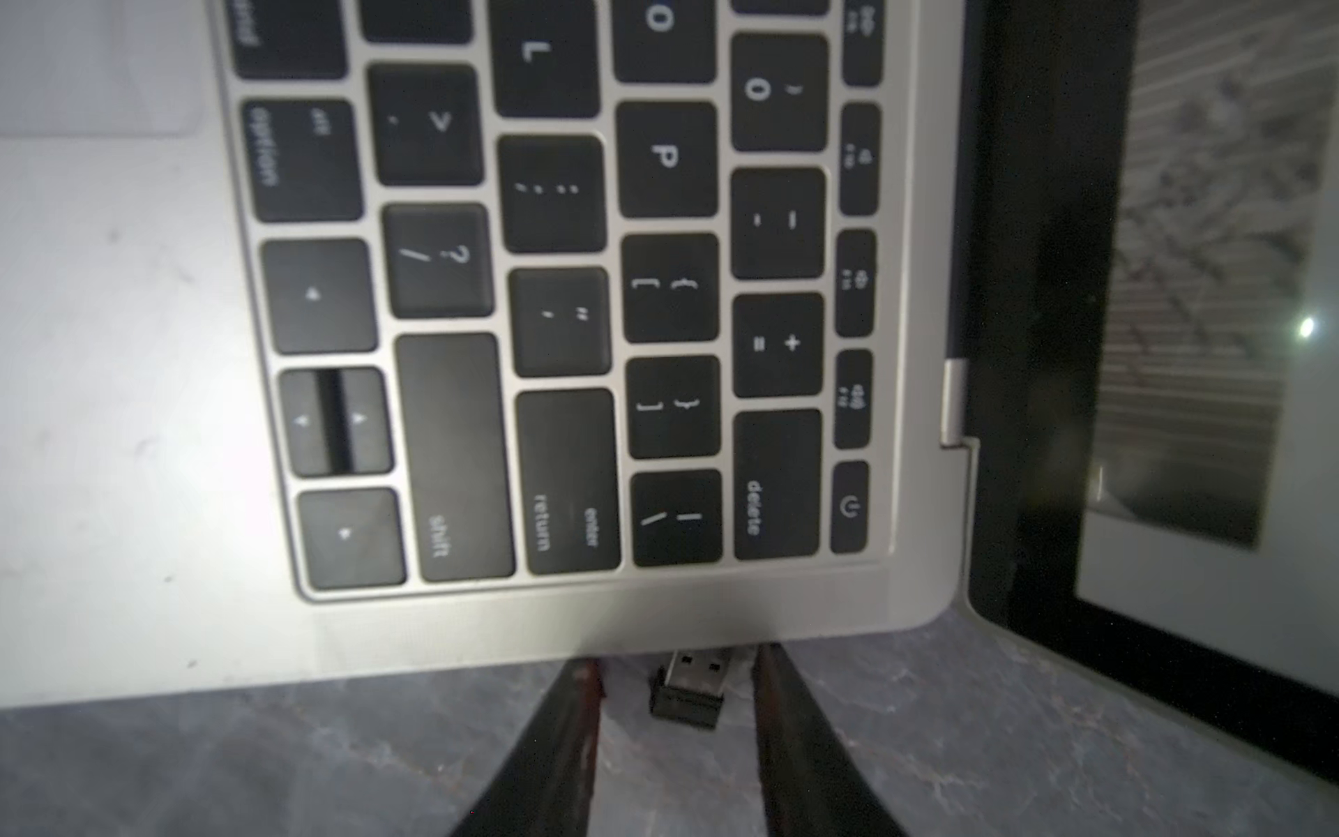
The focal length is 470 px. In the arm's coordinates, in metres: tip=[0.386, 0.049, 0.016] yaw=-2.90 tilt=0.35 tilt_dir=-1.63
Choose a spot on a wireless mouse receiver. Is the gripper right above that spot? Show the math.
Wireless mouse receiver: at (689, 684)
Where the gripper would land: (675, 670)
Offset right in the picture ≈ 0.003 m
Offset up in the picture ≈ -0.004 m
Picture right, in the arm's axes = (cos(yaw), sin(yaw)) = (cos(-2.90), sin(-2.90)) = (-0.971, -0.239)
Picture up, in the arm's axes = (-sin(yaw), cos(yaw)) = (0.239, -0.971)
Move = offset right · picture right + offset up · picture up = 0.003 · (-0.971, -0.239) + (-0.004) · (0.239, -0.971) = (-0.004, 0.003) m
New position = tip + move = (0.386, 0.049) + (-0.004, 0.003) = (0.382, 0.052) m
Length of the move = √((-0.004)² + 0.003²) = 0.005 m
Lined up (within 0.02 m)? 0.005 < 0.02, so yes
